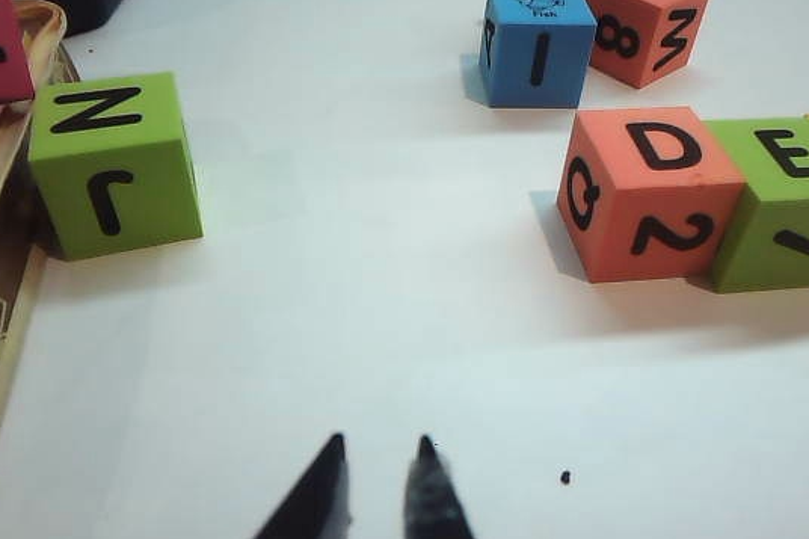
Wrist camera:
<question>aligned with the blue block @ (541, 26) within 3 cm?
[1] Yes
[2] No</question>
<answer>2</answer>
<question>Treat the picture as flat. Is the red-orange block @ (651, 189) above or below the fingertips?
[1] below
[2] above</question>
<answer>2</answer>
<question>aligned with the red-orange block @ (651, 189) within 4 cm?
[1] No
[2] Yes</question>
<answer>1</answer>
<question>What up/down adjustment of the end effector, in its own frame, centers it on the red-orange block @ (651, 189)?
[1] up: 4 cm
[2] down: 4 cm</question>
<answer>2</answer>
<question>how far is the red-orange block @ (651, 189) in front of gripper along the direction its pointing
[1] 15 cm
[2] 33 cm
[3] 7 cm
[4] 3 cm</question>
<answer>1</answer>
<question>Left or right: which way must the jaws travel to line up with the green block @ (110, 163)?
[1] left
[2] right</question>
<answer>1</answer>
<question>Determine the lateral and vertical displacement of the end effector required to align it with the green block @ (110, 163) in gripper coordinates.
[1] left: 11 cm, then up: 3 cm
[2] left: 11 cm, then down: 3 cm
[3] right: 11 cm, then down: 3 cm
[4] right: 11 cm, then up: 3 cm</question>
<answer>2</answer>
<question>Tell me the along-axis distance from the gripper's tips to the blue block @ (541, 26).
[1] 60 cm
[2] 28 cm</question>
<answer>2</answer>
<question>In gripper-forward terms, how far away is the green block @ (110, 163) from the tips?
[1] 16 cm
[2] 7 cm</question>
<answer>1</answer>
